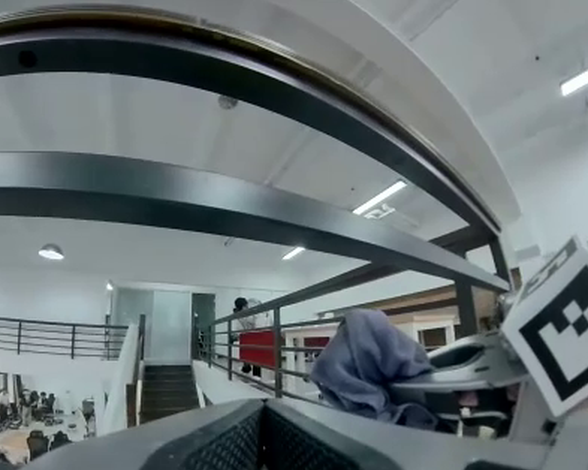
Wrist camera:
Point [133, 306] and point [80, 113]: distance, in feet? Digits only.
19.9
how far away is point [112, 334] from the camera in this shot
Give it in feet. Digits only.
14.2
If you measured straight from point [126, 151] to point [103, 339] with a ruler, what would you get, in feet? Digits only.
15.2
